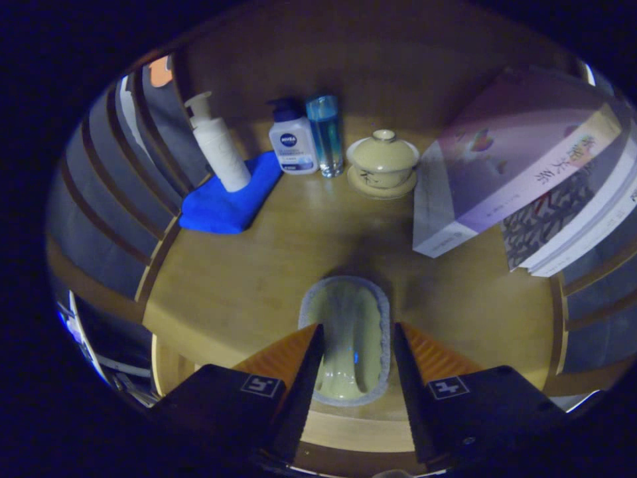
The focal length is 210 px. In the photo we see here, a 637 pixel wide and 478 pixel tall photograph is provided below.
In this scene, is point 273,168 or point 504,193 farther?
point 273,168

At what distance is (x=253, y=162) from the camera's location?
0.321 metres

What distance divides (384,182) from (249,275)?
0.187 metres

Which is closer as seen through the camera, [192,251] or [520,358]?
[520,358]

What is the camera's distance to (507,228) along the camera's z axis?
0.170 m

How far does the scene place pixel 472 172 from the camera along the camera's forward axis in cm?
12.1

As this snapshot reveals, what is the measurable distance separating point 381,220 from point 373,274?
75 mm

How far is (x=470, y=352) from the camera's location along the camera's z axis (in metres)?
0.126

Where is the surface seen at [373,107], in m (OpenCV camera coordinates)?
(0.054, -0.179, 0.201)

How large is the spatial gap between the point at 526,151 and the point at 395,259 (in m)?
0.162

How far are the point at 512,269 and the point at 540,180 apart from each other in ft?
0.448

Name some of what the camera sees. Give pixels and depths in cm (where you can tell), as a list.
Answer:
- glazed cream lidded teacup (383, 158): 19.6 cm
- slatted side wall (618, 265)
- tall white pump bottle (219, 149): 23.9 cm
- wooden countertop (246, 265): 23.3 cm
- dark blue cap (287, 113): 21.3 cm

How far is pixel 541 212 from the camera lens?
107mm

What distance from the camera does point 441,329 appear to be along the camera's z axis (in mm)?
148

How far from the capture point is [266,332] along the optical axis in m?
0.184

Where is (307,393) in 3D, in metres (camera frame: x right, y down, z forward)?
(-0.012, 0.088, 0.080)

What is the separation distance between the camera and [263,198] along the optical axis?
287mm

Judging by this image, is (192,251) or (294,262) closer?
(294,262)
